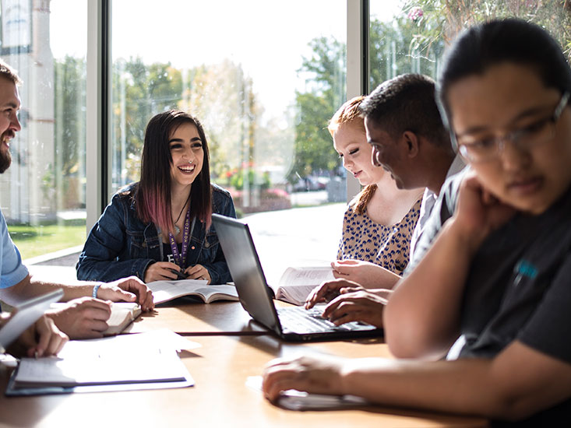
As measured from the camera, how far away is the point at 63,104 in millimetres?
4339

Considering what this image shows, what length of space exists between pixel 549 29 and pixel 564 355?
2703 mm

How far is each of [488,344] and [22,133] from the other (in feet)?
11.8

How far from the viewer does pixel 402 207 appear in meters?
3.04

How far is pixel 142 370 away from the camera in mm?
1502

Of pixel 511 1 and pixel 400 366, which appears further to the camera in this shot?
pixel 511 1

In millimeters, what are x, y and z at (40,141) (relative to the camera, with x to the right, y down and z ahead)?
(-1472, -438, 4305)

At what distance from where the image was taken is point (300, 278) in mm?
2574

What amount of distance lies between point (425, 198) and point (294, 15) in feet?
6.93

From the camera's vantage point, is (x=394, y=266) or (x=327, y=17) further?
(x=327, y=17)

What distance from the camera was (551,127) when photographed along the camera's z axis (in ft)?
3.75

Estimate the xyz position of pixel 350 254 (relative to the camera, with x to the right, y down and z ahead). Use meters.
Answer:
(0.29, 0.18, 3.16)

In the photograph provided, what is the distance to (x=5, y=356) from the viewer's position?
1.68 metres

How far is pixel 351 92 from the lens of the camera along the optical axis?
13.3 feet

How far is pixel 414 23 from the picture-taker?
393 cm

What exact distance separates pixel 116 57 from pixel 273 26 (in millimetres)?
992

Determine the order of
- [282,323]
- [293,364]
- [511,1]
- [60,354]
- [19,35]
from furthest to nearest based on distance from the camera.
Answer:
[19,35]
[511,1]
[282,323]
[60,354]
[293,364]

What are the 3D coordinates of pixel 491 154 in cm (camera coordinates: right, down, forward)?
(34, -10, 117)

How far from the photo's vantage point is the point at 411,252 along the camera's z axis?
2.51 meters

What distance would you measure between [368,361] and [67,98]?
3525 mm

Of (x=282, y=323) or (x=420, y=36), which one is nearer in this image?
(x=282, y=323)

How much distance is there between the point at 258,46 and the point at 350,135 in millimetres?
1405

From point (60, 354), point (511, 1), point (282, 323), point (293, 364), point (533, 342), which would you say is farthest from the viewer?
point (511, 1)
